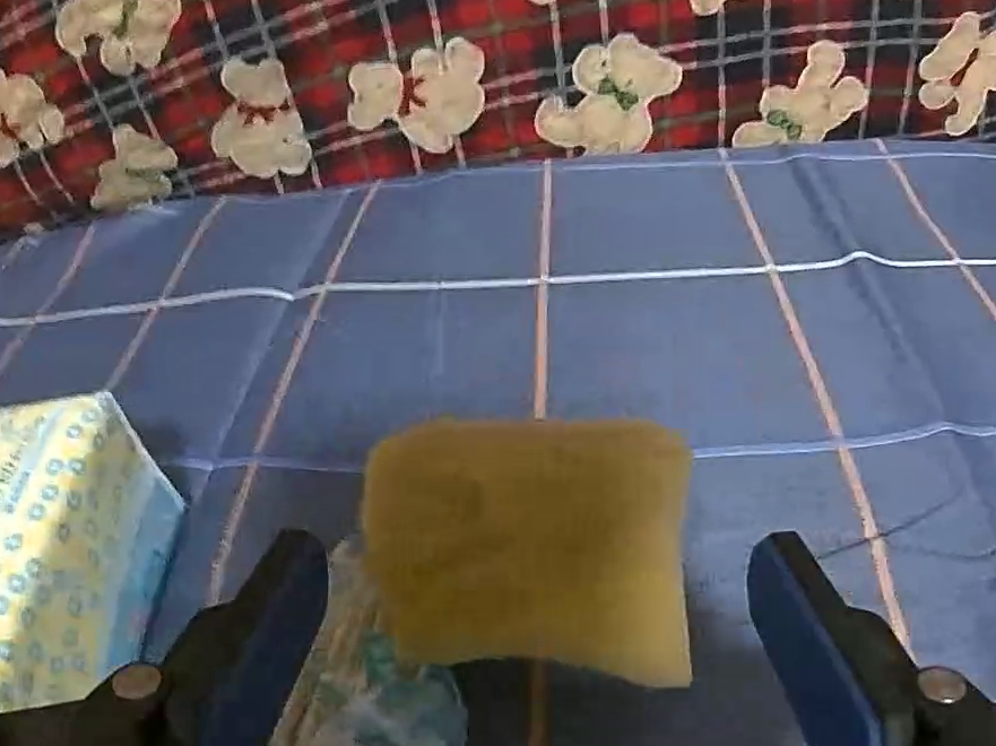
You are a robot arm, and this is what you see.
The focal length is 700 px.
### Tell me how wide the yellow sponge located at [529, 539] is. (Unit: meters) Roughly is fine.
0.05 meters

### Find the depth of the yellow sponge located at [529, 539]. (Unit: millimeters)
111 millimeters

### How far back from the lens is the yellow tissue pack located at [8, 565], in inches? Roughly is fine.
5 inches

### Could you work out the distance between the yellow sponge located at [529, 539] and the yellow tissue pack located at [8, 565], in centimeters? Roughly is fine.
12 centimeters

